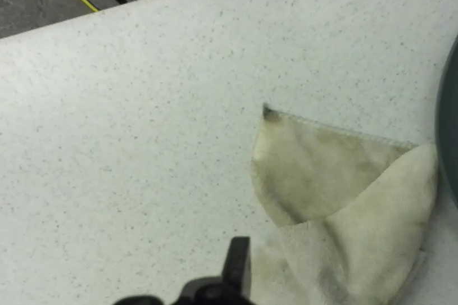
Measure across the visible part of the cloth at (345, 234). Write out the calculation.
True span ≈ 12.1 cm
Endpoints: (268, 216), (420, 253)
Apparent span = √((420 - 268)² + (253 - 216)²) = 156 px
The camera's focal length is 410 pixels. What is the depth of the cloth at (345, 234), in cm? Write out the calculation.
Distance from the camera = focal length · true span / apparent span = 410 · 12.1 / 156 = 31.8 cm
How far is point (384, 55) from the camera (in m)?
0.312
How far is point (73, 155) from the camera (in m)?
0.336
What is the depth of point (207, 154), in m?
0.332
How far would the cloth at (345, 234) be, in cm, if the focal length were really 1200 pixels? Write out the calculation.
Distance from the camera = focal length · true span / apparent span = 1200 · 12.1 / 156 = 93.1 cm
